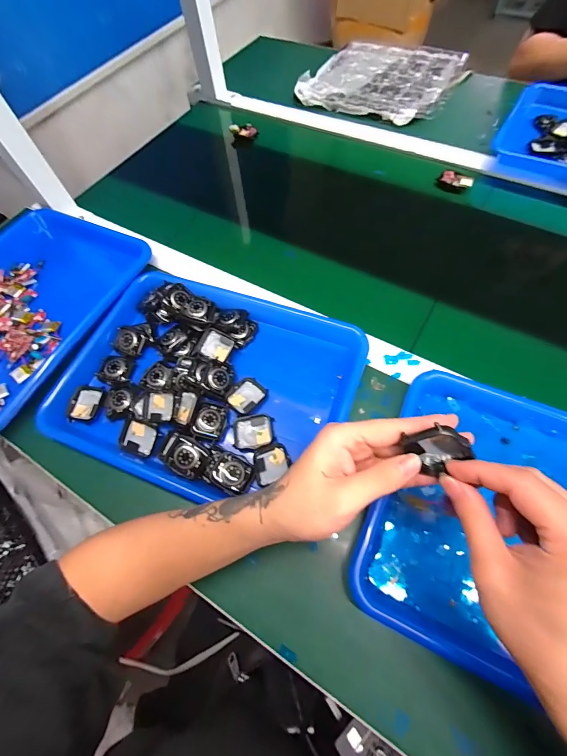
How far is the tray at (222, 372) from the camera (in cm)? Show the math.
Edges: (93, 335), (348, 419)
Physical span ≈ 32.2 cm
Span in pixels = sqrt((348 - 93)^2 + (419 - 335)^2) = 268 px
Focal length ≈ 330 px
Distance from the camera = focal length * physical span / span in pixels = 330 * 32.2 / 268 = 39.6 cm
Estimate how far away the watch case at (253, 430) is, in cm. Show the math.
Edges: (233, 433), (273, 433)
Physical span ≈ 4.5 cm
Span in pixels = 273 - 233 = 40 px
Distance from the camera = focal length * physical span / span in pixels = 330 * 4.5 / 40 = 37.1 cm
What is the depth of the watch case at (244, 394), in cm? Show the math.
Edges: (233, 409), (258, 383)
Physical span ≈ 4.3 cm
Span in pixels = sqrt((258 - 233)^2 + (409 - 383)^2) = 36 px
Distance from the camera = focal length * physical span / span in pixels = 330 * 4.3 / 36 = 39.4 cm
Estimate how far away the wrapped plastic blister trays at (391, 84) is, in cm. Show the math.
Edges: (302, 74), (448, 93)
Physical span ≈ 31.5 cm
Span in pixels = sqrt((448 - 302)^2 + (93 - 74)^2) = 147 px
Distance from the camera = focal length * physical span / span in pixels = 330 * 31.5 / 147 = 70.7 cm
